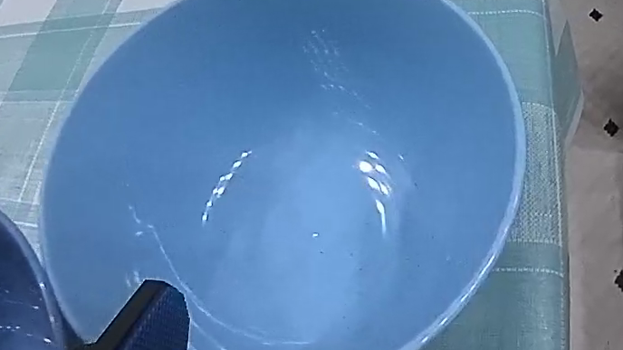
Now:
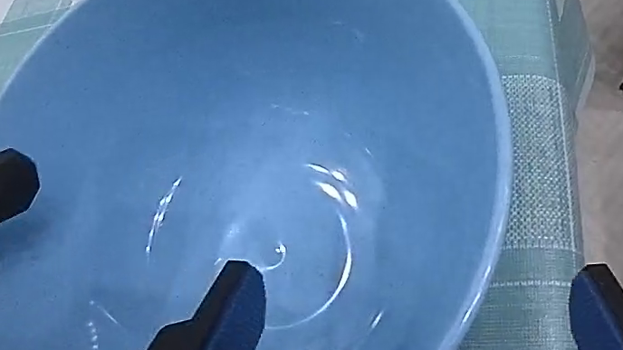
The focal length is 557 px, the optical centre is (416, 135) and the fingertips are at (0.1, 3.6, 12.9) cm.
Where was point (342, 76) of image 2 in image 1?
[386, 90]
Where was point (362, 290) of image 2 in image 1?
[392, 262]
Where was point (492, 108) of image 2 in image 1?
[513, 117]
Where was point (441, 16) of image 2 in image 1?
[475, 49]
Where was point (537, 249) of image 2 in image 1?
[532, 242]
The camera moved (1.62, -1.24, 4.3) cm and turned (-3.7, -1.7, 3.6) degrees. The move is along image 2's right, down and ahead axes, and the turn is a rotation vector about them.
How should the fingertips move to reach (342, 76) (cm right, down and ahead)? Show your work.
Same point in image 1: (386, 90)
Lens distortion: small
With the camera's turn undone = (386, 90) rotated by (3.7, 1.7, -3.6) degrees = (398, 55)
Disparity in x = 398 - 342 = 56 px
Pixels from centre = 398 - 416 = -18 px
Depth = (focal length * move right - pixels from centre * move ahead) / disparity = (557 * 1.62 - (-18) * 4.3) / 56 = (902.34 - (-77.4)) / 56 = 979.74 / 56 = 17.5 cm
Right of the camera = (x - centre x) * depth / focal length = (342 - 416) * 17.5 / 557 = -2.3 cm
Down from the camera = (y - centre y) * depth / focal length = (76 - 135) * 17.5 / 557 = -1.9 cm
From the fingertips = (right, down, depth) - fingertips = (-2.3, -1.9, 17.5) - (0.1, 3.6, 12.9) = (-2.4, -5.5, 4.6) cm
Between the fingers? no
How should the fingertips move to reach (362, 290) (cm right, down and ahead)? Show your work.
Same point in image 1: (392, 262)
Lens distortion: small
With the camera's turn undone = (392, 262) rotated by (3.7, 1.7, -3.6) degrees = (416, 225)
Disparity in y = 225 - 290 = -65 px
Pixels from centre = 225 - 135 = 90 px
Depth = (focal length * move down - pixels from centre * move ahead) / disparity = (557 * (-1.24) - 90 * 4.3) / (-65) = (-690.68 - 387) / (-65) = -1077.68 / (-65) = 16.6 cm
Right of the camera ≈ -1.7 cm
Down from the camera ≈ 4.8 cm
From the fingertips = (right, down, depth) - fingertips = (-1.7, 4.8, 16.6) - (0.1, 3.6, 12.9) = (-1.8, 1.2, 3.7) cm
Between the fingers? no
